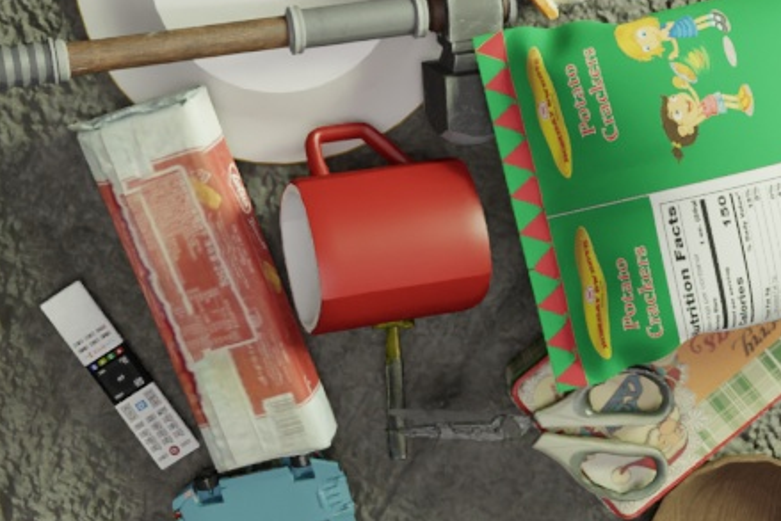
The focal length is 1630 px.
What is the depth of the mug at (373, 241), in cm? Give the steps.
Opposite edges: (280, 227), (488, 229)
Real size parallel to the image plane ≈ 11.6 cm
Size in pixels = √((488 - 280)² + (229 - 227)²) = 208 px
Distance from the camera = focal length · real size / size in pixels = 1630 · 11.6 / 208 = 90.9 cm
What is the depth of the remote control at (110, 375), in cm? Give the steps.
Opposite edges: (59, 291), (181, 460)
Real size parallel to the image plane ≈ 12.3 cm
Size in pixels = √((181 - 59)² + (460 - 291)²) = 208 px
Distance from the camera = focal length · real size / size in pixels = 1630 · 12.3 / 208 = 96.4 cm
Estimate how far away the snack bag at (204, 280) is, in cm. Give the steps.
Opposite edges: (138, 104), (280, 458)
Real size parallel to the image plane ≈ 21.9 cm
Size in pixels = √((280 - 138)² + (458 - 104)²) = 381 px
Distance from the camera = focal length · real size / size in pixels = 1630 · 21.9 / 381 = 93.7 cm
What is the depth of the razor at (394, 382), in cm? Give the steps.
Opposite edges: (394, 321), (404, 460)
Real size parallel to the image plane ≈ 8.2 cm
Size in pixels = √((404 - 394)² + (460 - 321)²) = 139 px
Distance from the camera = focal length · real size / size in pixels = 1630 · 8.2 / 139 = 96.2 cm
